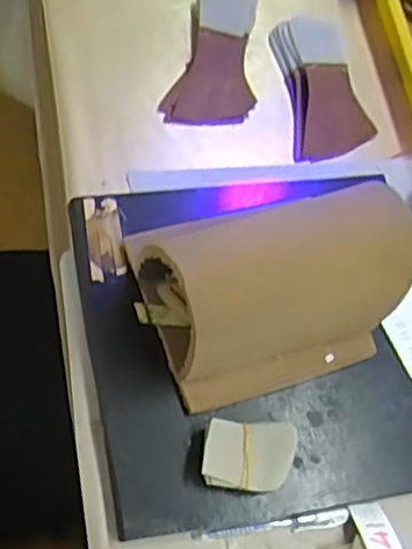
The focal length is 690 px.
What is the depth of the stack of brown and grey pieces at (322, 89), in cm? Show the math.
Edge pixels: (305, 17), (336, 158)
Real span ≈ 15.0 cm
Span in the image = √((336 - 305)² + (158 - 17)²) = 144 px
Depth = focal length · real span / span in the image = 690 · 15.0 / 144 = 71.9 cm
